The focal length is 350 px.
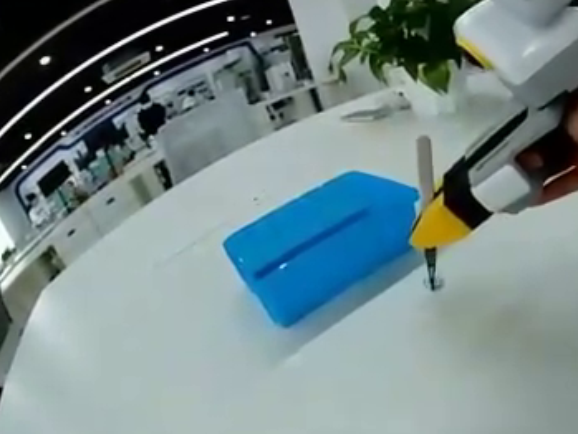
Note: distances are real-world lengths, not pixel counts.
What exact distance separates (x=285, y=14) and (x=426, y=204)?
5625 millimetres

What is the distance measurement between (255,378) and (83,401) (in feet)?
0.845

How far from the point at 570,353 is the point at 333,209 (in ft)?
0.945

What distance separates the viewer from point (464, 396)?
0.539ft

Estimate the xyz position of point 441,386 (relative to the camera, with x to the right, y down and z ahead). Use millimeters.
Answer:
(90, 102, 178)

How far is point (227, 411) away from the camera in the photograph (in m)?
0.232

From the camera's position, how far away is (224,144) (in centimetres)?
171.0

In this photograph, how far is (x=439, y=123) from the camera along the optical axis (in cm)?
65.8

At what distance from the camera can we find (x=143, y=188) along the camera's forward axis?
9.006 ft

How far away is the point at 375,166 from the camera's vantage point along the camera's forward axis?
0.544m

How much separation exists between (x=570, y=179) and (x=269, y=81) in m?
3.524

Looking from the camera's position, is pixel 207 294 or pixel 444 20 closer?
pixel 207 294

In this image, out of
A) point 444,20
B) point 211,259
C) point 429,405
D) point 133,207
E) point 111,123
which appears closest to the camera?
point 429,405

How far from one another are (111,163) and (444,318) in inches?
216.46

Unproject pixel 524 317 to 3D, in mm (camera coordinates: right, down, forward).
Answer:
(160, 64, 193)

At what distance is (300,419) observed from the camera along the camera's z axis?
20.1 centimetres

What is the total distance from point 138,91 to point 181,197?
489.2 centimetres

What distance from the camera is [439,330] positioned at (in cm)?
21.7

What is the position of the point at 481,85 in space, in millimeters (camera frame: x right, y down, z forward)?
(559, -452, 931)

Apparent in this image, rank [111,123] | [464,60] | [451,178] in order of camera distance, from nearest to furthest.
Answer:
[451,178], [464,60], [111,123]

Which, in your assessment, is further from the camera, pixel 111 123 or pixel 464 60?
pixel 111 123

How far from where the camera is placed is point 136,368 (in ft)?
1.094

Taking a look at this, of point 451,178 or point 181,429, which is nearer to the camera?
point 451,178
